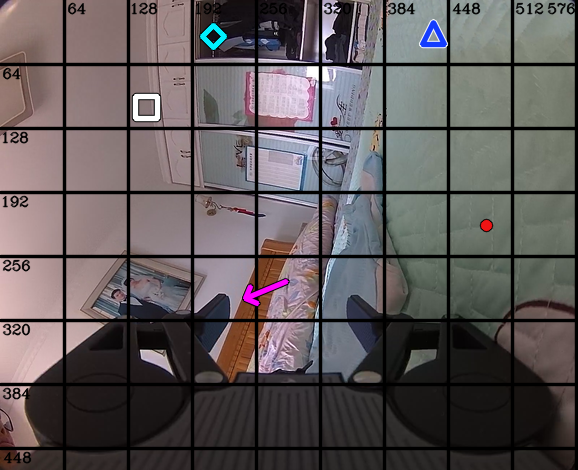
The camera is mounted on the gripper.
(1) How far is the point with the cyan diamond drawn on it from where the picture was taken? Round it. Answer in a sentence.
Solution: From where the picture was taken, the point with the cyan diamond drawn on it is about 2.0 meters away.
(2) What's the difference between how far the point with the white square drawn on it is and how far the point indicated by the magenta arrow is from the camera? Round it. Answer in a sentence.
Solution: The additional distance from the camera to the point with the white square drawn on it, beyond the point indicated by the magenta arrow, is 0.5 meters.
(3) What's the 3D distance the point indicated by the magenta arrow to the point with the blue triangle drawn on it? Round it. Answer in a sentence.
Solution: Measured point to point, the point indicated by the magenta arrow and the point with the blue triangle drawn on it are 1.8 meters apart.
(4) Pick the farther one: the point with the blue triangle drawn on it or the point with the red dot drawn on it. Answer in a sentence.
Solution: Of the point with the blue triangle drawn on it and the point with the red dot drawn on it, the one farther from the camera is the point with the blue triangle drawn on it.
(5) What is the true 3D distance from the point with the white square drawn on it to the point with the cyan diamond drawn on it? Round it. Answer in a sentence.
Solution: The point with the white square drawn on it and the point with the cyan diamond drawn on it sit about 1.0 meters from each other.
